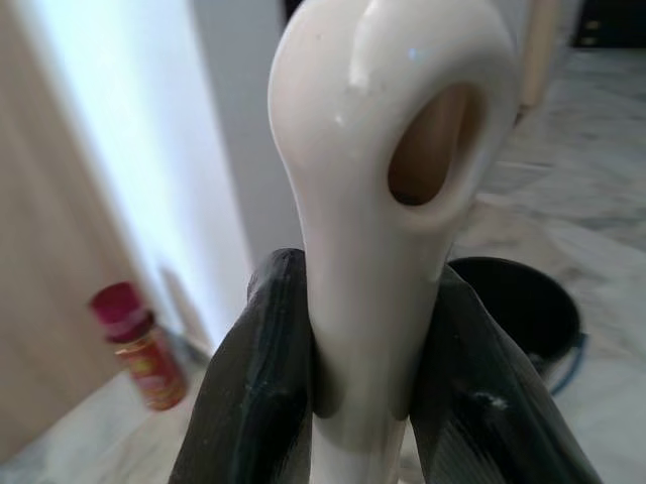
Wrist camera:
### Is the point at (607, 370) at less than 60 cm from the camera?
nope

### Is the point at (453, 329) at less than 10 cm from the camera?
yep

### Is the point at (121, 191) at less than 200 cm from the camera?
yep

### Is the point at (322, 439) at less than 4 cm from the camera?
nope

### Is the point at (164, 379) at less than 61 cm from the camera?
nope

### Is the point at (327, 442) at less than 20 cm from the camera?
yep

